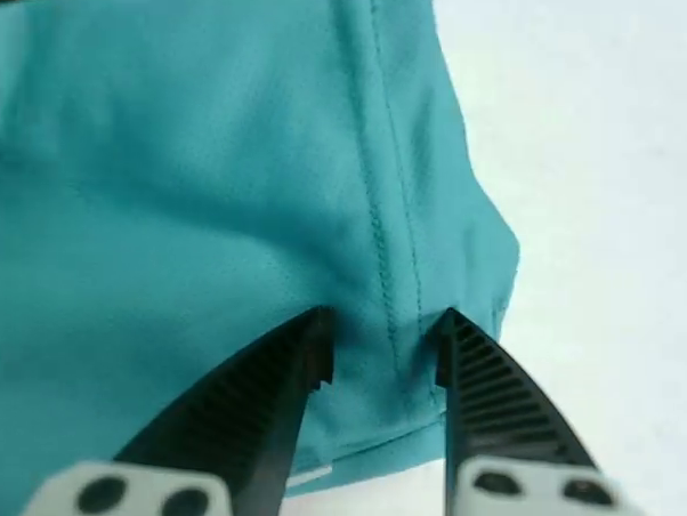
Does pixel (498,186) fall at a range of less than 100 millimetres from the camera? Answer in JSON.
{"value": false}
Report the depth value at pixel (532,255). Answer in millimetres. A rough figure will do. Answer in JSON.
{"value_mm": 196}
How far is pixel (532,255) located from pixel (366,254), in millimetres? A rough figure will do. Answer in JSON.
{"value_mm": 90}
Could you estimate how far pixel (558,368) is from the camera, in millimetres? A rough figure will do. Answer in JSON.
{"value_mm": 194}
distance camera pixel (51,361)
Answer in millimetres. A rough figure will do. Answer in JSON.
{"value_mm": 147}
I need to know which is nearer the camera, pixel (366,254) or pixel (546,192). Answer in JSON.
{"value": "pixel (366,254)"}
Can you tell how far pixel (329,293) is from the camera, in millimetres? A rough figure will do. Answer in JSON.
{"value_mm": 142}
